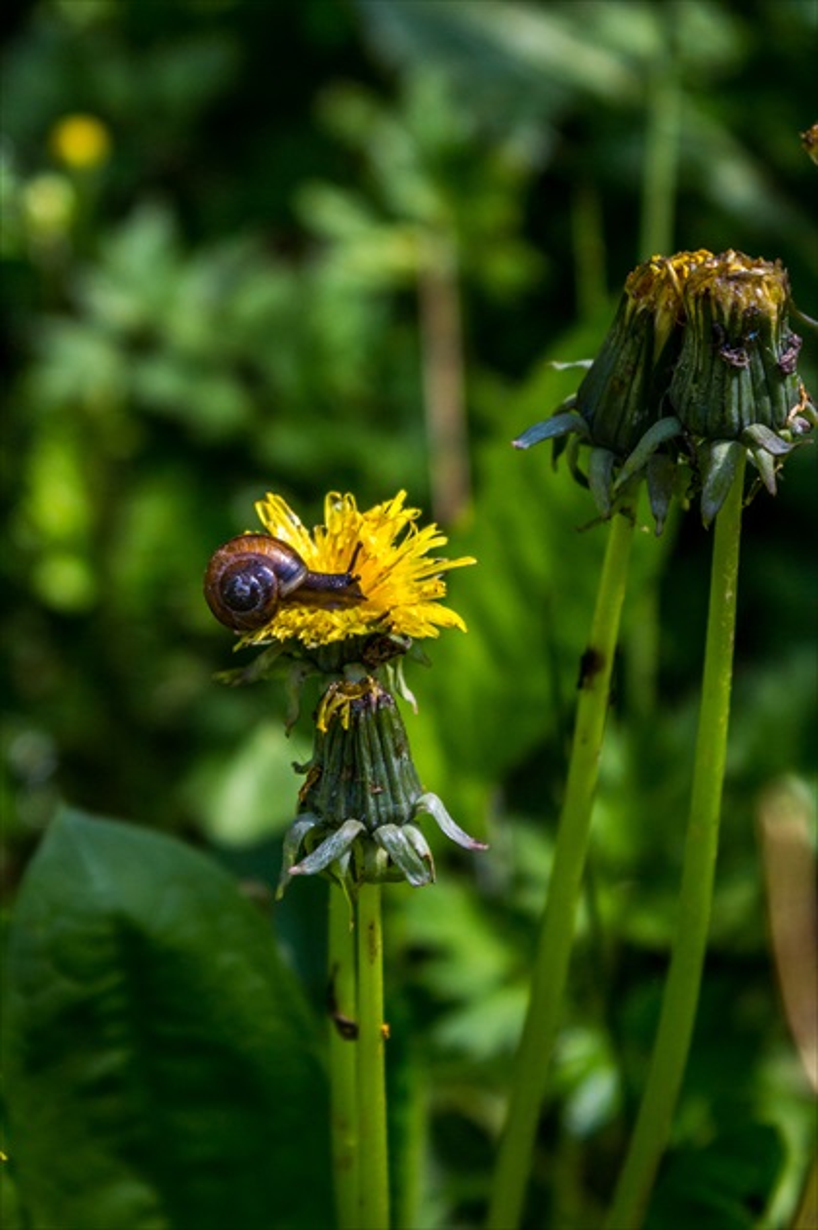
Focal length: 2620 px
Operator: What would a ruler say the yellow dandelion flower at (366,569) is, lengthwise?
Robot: 3.7 centimetres
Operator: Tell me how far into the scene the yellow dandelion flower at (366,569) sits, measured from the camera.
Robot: 37.0 centimetres
